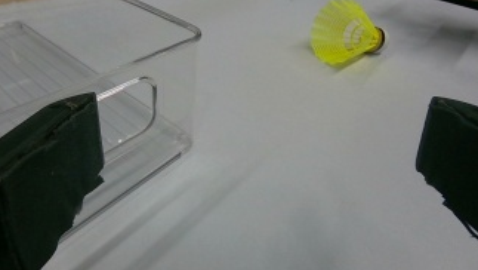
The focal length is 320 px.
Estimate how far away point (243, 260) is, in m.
0.152
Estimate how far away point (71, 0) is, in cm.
24.2
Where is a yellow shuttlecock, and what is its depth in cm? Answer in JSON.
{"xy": [348, 37], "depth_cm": 32.5}
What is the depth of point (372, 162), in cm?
21.4
